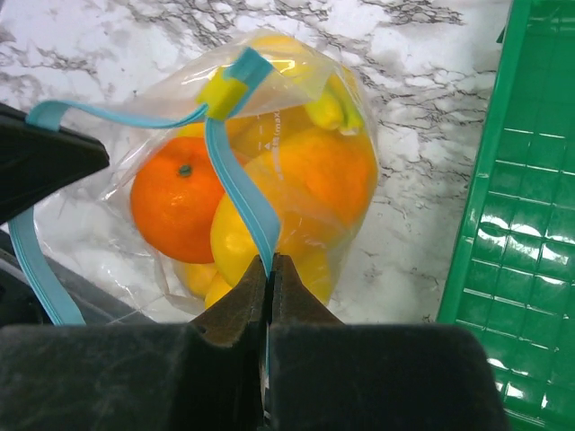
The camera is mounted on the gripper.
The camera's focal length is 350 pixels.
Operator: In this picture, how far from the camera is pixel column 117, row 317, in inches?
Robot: 15.2 inches
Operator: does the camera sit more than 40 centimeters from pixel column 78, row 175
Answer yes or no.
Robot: no
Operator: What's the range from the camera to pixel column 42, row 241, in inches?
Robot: 16.6 inches
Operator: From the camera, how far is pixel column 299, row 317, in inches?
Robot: 3.2 inches
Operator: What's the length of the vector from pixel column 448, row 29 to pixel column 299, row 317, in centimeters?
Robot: 32.7 centimeters
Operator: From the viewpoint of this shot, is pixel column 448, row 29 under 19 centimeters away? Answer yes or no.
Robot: no
